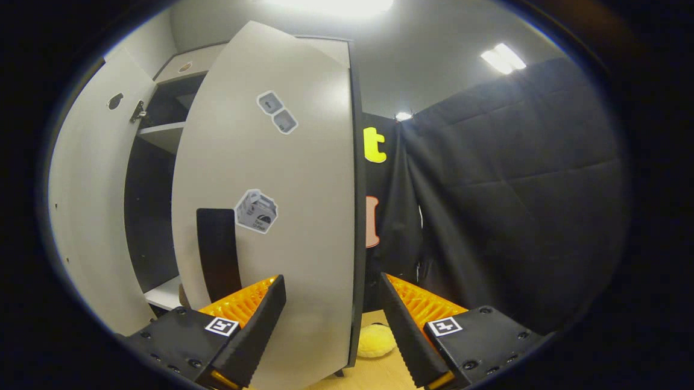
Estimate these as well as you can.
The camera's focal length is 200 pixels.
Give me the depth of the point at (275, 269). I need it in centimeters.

25.5

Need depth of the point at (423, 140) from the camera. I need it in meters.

1.150

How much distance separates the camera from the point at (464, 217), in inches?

33.2

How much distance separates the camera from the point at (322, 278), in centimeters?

29.2

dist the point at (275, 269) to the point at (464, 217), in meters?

0.916

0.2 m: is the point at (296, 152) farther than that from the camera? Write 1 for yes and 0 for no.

1

